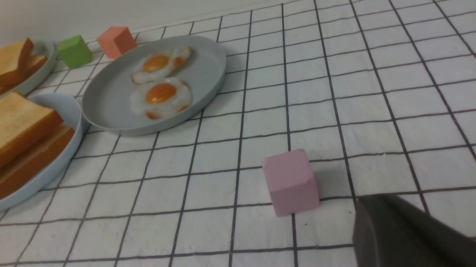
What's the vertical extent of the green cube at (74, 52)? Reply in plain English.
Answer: In this pose, the height of the green cube at (74, 52) is 35 millimeters.
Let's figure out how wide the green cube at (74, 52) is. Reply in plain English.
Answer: In reality, the green cube at (74, 52) is 42 millimeters wide.
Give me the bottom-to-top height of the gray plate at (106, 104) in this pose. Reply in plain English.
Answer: In this pose, the height of the gray plate at (106, 104) is 18 millimeters.
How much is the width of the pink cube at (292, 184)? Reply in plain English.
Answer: Measured across, the pink cube at (292, 184) comes to 34 millimeters.
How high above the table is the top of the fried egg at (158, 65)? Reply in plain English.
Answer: Measured up from the table, the highest point of the fried egg at (158, 65) is at 16 millimeters.
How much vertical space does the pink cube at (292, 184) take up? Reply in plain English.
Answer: As it sits, the pink cube at (292, 184) is 35 millimeters tall.
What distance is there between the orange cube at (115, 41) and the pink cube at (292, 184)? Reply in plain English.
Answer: From the orange cube at (115, 41) to the pink cube at (292, 184) it is 379 millimeters.
